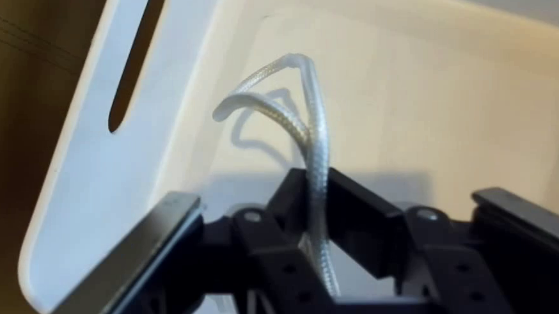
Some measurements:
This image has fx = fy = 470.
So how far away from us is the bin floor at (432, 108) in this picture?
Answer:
~37.2 centimetres
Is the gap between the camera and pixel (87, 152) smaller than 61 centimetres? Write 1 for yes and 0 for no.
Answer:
1
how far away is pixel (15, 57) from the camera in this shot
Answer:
~24.0 centimetres
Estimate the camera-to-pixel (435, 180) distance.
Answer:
~37.0 centimetres
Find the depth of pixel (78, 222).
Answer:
~26.3 centimetres
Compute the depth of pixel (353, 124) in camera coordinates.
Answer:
~37.3 centimetres
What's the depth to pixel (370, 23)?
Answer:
~37.6 centimetres
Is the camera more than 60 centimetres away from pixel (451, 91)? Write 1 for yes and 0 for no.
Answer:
0
